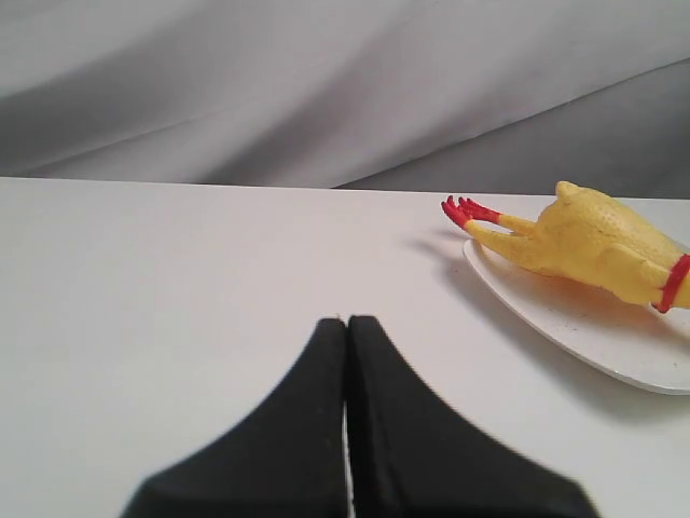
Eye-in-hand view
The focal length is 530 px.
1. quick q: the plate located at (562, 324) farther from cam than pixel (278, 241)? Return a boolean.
False
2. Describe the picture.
A yellow rubber chicken lies on a white plate at the right of a white table, with a dark gripper in the foreground and a grey backdrop behind.
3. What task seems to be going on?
The gripper seems to be either about to pick up the rubber chicken from the plate or done placing it there.
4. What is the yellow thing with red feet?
It is a rubber chicken.
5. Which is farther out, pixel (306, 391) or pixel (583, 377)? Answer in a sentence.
Looking at pixel (306, 391) and pixel (583, 377), the one further back is pixel (583, 377).
